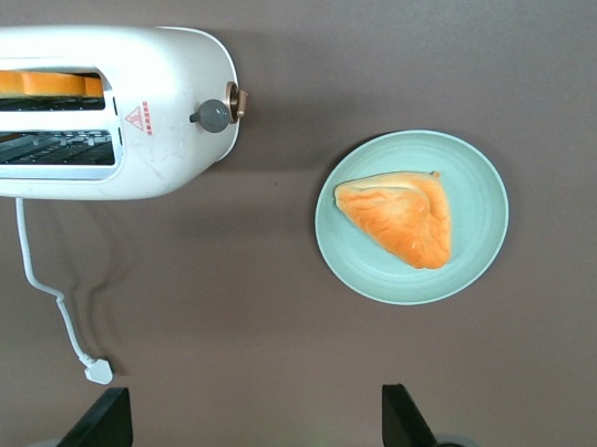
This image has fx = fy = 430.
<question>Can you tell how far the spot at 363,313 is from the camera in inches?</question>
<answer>20.9</answer>
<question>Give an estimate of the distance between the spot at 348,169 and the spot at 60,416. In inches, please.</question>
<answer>23.9</answer>
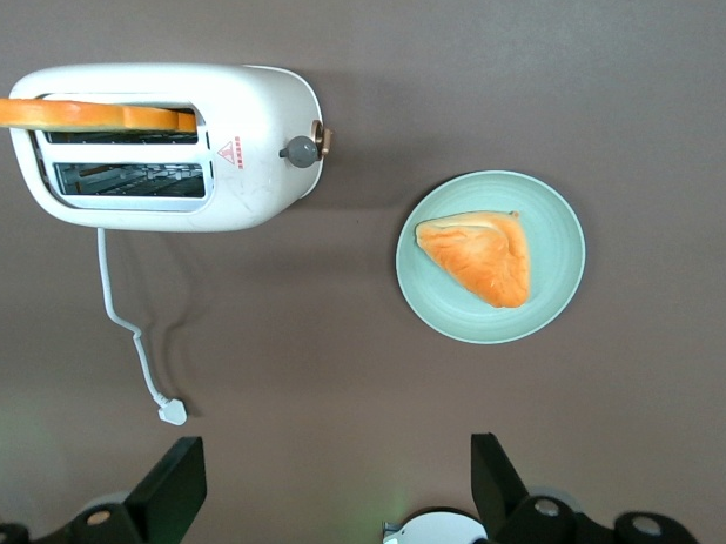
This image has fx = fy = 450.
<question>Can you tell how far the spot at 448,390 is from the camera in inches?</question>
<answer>22.8</answer>
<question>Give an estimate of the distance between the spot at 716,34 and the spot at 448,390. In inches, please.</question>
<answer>18.0</answer>
